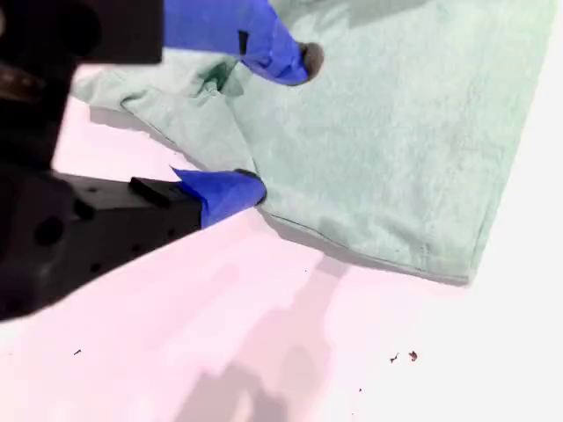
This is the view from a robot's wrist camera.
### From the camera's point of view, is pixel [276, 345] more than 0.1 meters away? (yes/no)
Yes.

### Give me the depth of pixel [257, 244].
19.0 centimeters.

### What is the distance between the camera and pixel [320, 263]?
16.9 centimeters.

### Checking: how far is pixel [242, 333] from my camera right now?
17.1 centimeters.

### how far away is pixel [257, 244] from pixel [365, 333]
7.1 centimeters.

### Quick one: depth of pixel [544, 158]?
14.6 centimeters.

